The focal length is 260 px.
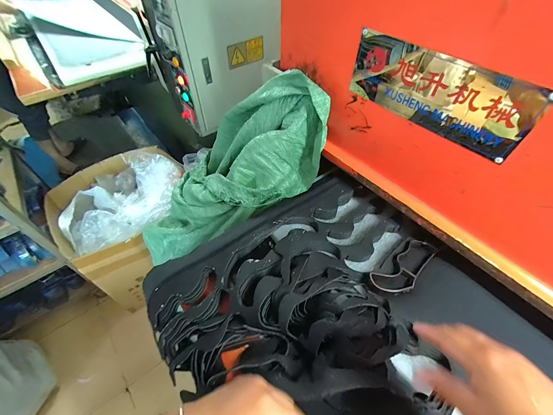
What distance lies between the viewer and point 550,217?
0.338 meters

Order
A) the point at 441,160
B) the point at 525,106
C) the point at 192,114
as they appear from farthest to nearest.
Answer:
the point at 192,114 > the point at 441,160 > the point at 525,106

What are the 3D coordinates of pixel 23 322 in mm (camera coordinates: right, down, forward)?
(-1159, 529, 1180)

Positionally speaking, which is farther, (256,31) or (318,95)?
(256,31)

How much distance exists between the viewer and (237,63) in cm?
95.1

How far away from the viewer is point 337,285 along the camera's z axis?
437 millimetres

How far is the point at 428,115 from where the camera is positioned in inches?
15.95

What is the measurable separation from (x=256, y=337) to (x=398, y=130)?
1.455ft

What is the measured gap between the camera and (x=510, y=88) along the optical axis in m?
0.314

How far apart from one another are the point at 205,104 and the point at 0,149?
90.9cm

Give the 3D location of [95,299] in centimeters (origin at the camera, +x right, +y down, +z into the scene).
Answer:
(-97.8, 49.5, 139.0)

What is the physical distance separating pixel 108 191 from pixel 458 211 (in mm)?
1489

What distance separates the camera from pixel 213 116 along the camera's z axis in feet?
3.426

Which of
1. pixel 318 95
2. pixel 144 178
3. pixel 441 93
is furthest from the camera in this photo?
pixel 144 178

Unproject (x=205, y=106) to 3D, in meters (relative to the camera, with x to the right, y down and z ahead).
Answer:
(-0.271, -0.386, 0.988)

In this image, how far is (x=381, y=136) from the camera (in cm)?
50.3

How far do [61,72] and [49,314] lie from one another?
3.679ft

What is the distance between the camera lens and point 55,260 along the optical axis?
1126 millimetres

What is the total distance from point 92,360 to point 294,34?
1639 millimetres

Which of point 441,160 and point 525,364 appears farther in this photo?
point 441,160

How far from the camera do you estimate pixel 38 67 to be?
1.211 meters

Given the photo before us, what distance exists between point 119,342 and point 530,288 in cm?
164.1

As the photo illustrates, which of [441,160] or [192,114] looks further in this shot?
[192,114]
